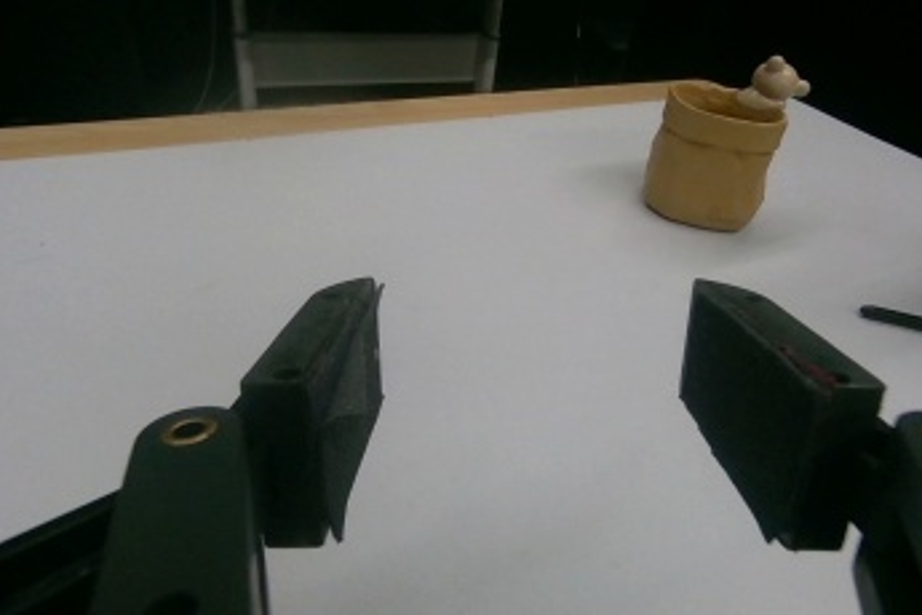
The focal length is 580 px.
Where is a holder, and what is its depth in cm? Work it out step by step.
Pixel: (712, 161)
Opposite edges: (664, 113), (770, 158)
Span in the image = √((770 - 664)² + (158 - 113)²) = 115 px
Real span ≈ 7.2 cm
Depth = focal length × real span / span in the image = 580 × 7.2 / 115 = 36.3 cm
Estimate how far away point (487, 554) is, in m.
0.199
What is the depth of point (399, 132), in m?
0.456
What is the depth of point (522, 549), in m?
0.203
